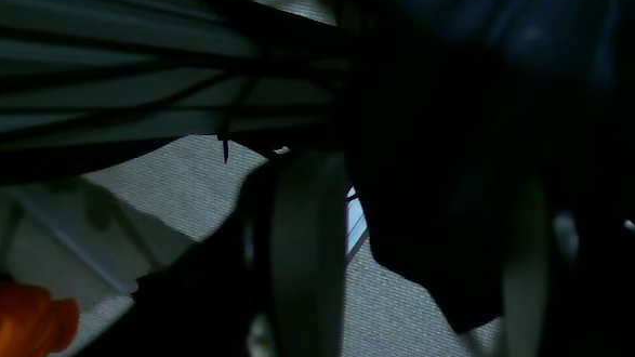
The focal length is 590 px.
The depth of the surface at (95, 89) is 9.8 in.
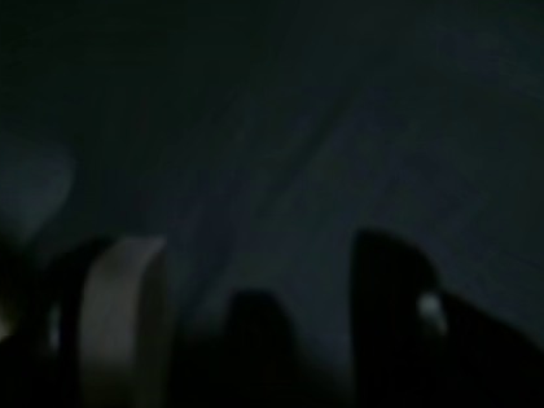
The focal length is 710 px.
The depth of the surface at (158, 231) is 8.2 in.
